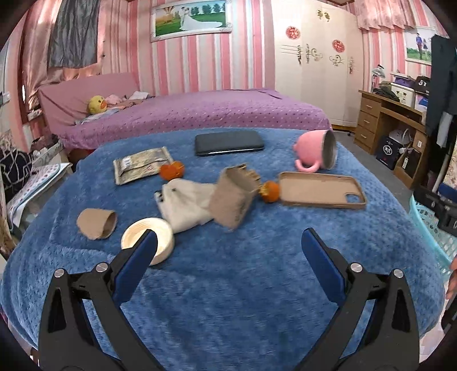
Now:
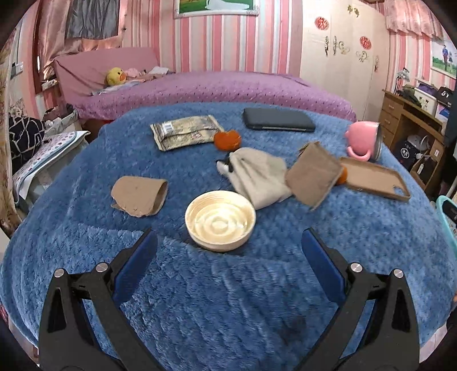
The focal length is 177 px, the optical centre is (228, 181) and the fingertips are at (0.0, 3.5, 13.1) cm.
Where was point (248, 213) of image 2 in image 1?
[166, 236]
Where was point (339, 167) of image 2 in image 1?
[246, 190]
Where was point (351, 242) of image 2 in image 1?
[270, 261]
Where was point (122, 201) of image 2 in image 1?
[84, 228]
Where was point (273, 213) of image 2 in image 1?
[195, 234]
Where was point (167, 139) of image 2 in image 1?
[125, 174]
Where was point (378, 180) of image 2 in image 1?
[326, 191]
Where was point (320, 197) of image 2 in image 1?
[234, 219]
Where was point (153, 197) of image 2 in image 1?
[102, 224]
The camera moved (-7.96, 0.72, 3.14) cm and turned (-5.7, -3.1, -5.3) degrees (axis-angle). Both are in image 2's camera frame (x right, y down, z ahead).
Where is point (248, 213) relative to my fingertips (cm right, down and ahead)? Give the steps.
Same point in image 1: (166, 236)
Lens distortion: too large to triangulate
Depth by eye ~ 15.5 cm
Right of the camera = (x - centre x) * depth / focal length = (248 - 228) * 15.5 / 177 = 1.8 cm
Down from the camera = (y - centre y) * depth / focal length = (213 - 181) * 15.5 / 177 = 2.8 cm
From the fingertips = (right, down, depth) - fingertips = (1.8, 2.8, 15.5) - (0.0, 3.5, 13.1) = (1.8, -0.7, 2.4) cm
Between the fingers? no
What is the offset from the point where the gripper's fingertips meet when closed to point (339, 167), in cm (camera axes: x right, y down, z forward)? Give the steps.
Same point in image 1: (246, 190)
Lens distortion: too large to triangulate
Depth by eye ~ 15.6 cm
Right of the camera ~ 11.4 cm
Down from the camera ~ -1.5 cm
From the fingertips = (right, down, depth) - fingertips = (11.4, -1.5, 15.6) - (0.0, 3.5, 13.1) = (11.4, -5.0, 2.5) cm
Between the fingers? no
